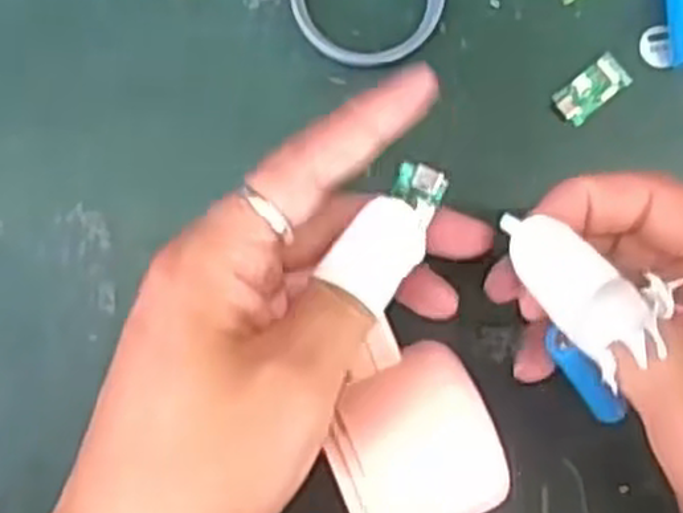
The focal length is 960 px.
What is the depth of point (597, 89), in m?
0.371
